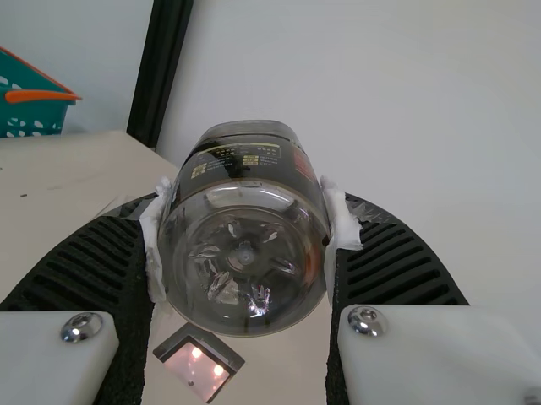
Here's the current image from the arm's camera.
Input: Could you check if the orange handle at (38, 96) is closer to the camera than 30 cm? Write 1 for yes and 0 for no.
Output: 0
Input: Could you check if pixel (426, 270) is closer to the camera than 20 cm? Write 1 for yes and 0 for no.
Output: 1
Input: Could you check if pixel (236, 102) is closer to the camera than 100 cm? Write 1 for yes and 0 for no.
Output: 1
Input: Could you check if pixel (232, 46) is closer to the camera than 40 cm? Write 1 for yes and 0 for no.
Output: 0
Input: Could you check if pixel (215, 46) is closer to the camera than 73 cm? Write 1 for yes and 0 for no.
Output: 1
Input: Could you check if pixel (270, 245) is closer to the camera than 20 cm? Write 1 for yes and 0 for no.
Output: 1
